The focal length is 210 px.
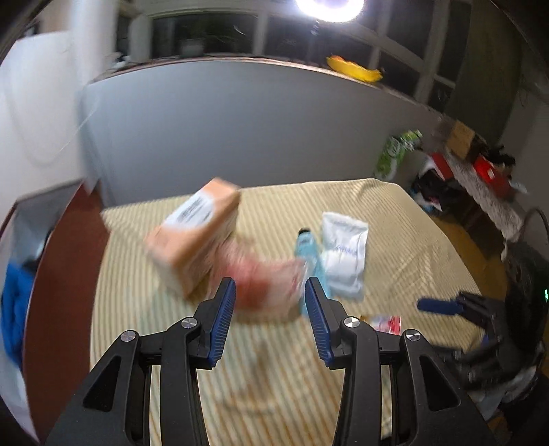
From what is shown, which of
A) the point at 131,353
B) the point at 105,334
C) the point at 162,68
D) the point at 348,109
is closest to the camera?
the point at 131,353

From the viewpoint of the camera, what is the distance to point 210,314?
8.1 cm

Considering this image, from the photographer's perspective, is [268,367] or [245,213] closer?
[268,367]

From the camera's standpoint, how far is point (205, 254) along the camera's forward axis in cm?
19.5

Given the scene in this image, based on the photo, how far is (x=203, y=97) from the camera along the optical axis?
47.9cm

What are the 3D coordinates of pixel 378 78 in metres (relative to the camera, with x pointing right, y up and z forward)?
(0.413, 0.574, 0.583)

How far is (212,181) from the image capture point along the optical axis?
0.695ft

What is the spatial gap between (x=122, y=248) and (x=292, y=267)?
22.5cm

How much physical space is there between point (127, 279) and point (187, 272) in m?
0.109

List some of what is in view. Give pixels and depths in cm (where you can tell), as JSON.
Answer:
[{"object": "brown-walled box", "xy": [58, 274]}, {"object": "pink-red bag", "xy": [264, 285], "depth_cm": 17.8}, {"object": "orange pack", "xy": [196, 237], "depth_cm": 17.0}]

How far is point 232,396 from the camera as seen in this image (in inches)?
5.75

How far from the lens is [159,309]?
194 millimetres

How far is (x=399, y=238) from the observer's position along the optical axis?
31.7 centimetres

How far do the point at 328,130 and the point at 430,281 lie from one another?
1.960 ft

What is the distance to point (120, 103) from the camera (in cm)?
39.5

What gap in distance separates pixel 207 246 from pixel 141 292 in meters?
0.107

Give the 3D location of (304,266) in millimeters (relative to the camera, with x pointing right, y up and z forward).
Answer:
(35, -40, 212)

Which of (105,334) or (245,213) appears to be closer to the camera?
(105,334)
